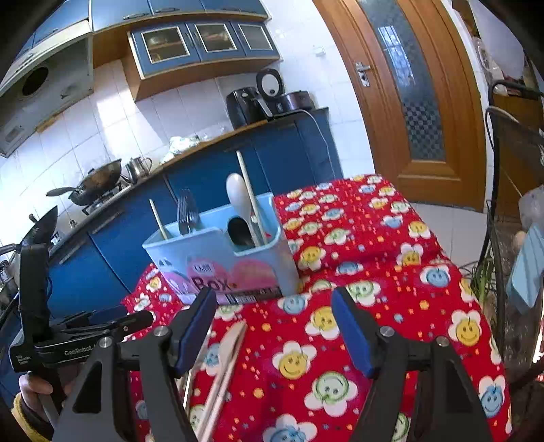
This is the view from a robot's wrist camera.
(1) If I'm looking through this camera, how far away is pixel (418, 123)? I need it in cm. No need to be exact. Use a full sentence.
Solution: Looking through the camera, pixel (418, 123) is about 93 centimeters away.
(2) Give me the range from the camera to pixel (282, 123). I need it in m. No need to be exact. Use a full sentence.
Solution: Looking through the camera, pixel (282, 123) is about 1.09 meters away.
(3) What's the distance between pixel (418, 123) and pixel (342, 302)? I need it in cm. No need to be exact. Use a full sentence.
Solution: The real-world distance between pixel (418, 123) and pixel (342, 302) is approximately 142 centimeters.
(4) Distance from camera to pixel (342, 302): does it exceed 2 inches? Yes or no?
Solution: Yes
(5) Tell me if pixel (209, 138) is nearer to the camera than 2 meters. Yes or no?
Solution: Yes
